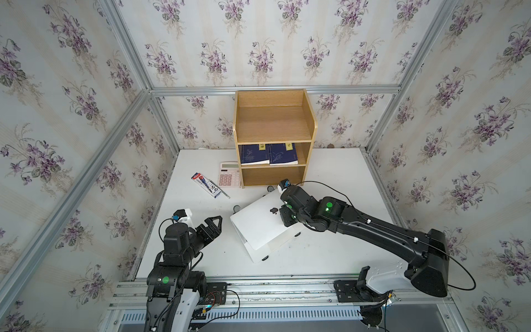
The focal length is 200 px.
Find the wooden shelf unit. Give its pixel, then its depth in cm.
(287, 117), 91.5 cm
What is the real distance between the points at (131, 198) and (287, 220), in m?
0.699
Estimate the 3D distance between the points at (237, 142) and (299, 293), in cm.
61.8
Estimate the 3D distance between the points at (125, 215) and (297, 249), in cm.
72.4
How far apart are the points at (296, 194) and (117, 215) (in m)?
0.707
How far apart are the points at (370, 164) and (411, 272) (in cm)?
81.1
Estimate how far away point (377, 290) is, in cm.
61.9
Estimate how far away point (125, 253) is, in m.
0.817
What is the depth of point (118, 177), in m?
0.788
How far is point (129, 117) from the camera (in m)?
0.793
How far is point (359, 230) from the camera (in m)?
0.473
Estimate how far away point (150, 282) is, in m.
0.482
